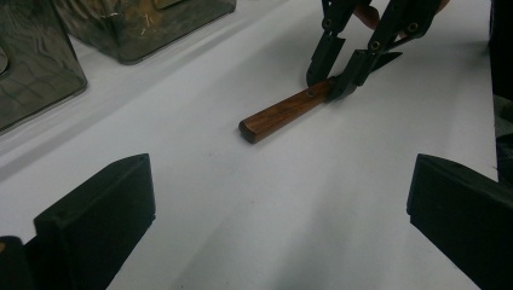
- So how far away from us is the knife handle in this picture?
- 7 inches
